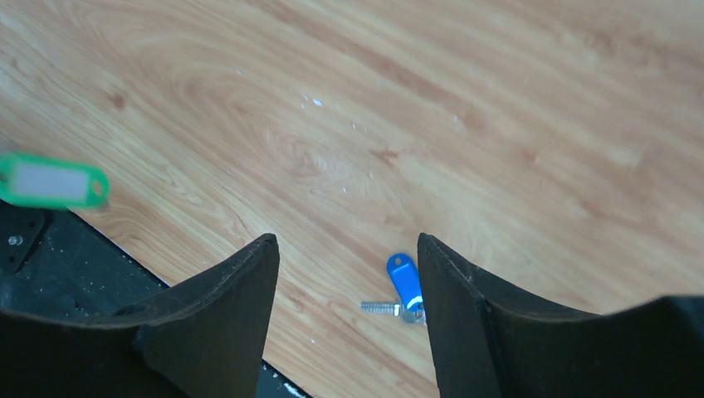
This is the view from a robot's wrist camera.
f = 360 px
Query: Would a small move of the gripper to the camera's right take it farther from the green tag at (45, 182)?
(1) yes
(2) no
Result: (1) yes
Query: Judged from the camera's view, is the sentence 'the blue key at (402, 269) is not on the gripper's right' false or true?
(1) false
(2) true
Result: (1) false
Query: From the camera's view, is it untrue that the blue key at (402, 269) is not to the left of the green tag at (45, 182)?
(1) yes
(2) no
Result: (2) no
